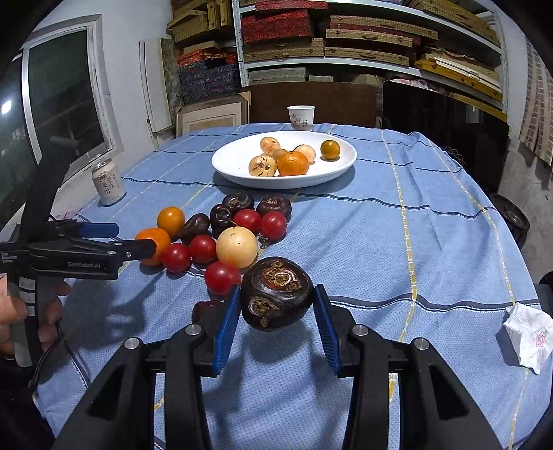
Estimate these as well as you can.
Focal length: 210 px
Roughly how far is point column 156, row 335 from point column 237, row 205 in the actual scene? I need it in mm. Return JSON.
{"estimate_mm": 168}
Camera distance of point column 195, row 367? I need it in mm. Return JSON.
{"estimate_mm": 56}
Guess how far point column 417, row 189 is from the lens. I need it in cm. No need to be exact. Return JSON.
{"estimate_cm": 29}
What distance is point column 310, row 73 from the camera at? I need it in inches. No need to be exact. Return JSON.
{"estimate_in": 43}
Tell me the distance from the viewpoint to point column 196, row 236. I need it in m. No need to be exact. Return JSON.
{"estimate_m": 0.21}
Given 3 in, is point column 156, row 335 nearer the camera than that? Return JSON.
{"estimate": false}
